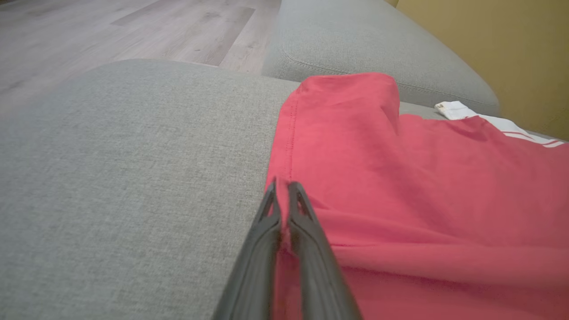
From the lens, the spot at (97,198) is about 13.1 cm away.
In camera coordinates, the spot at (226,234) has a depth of 12.6 cm.
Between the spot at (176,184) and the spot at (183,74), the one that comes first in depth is the spot at (176,184).
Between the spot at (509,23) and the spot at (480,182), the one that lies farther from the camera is the spot at (509,23).
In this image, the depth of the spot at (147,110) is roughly 19.7 cm.
